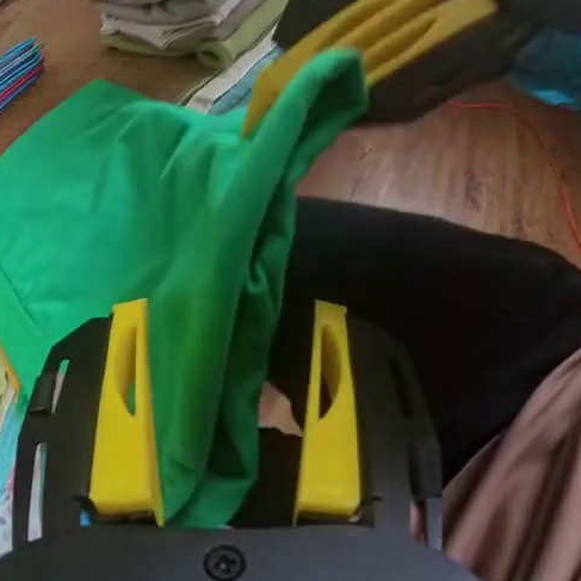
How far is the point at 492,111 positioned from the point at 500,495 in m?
1.661

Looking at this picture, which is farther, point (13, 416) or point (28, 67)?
point (28, 67)

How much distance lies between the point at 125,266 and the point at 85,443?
0.304m

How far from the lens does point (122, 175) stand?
36.1 centimetres

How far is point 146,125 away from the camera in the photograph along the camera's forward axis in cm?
36.4

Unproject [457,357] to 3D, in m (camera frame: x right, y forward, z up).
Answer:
(0.124, 0.231, -0.047)

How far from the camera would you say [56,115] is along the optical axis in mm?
444

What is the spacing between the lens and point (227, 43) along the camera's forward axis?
47.5 cm

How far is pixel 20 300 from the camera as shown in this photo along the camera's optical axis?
31.5 cm

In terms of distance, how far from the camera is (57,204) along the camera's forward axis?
0.372m

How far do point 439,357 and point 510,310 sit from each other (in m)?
0.069

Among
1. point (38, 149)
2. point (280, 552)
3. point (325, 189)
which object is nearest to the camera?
point (280, 552)

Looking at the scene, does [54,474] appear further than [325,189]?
No

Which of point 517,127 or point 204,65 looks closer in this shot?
point 204,65

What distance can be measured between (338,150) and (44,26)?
112.1cm

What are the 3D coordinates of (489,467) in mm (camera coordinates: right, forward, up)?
(126, 172, -105)

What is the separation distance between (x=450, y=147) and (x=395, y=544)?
1433 millimetres

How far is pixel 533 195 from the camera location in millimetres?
1130

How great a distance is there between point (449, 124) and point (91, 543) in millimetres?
1568

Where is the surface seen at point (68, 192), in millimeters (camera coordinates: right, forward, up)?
(-294, 377, 136)

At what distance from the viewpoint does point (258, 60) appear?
522 millimetres

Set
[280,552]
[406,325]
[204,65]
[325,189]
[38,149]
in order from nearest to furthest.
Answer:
[280,552] → [406,325] → [38,149] → [204,65] → [325,189]

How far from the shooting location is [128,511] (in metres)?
0.055
